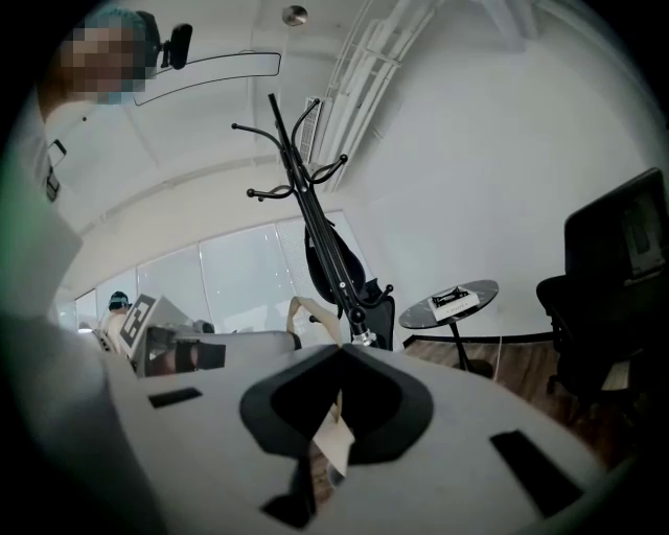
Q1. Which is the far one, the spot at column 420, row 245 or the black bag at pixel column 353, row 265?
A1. spot at column 420, row 245

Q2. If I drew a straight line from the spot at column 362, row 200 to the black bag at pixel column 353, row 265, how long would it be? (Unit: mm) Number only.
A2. 2291

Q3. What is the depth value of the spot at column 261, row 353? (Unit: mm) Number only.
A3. 96

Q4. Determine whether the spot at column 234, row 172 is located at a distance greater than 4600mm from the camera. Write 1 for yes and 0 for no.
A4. 0

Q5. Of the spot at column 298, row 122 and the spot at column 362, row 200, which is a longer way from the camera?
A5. spot at column 362, row 200

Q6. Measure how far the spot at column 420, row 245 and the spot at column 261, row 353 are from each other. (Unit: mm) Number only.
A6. 1921

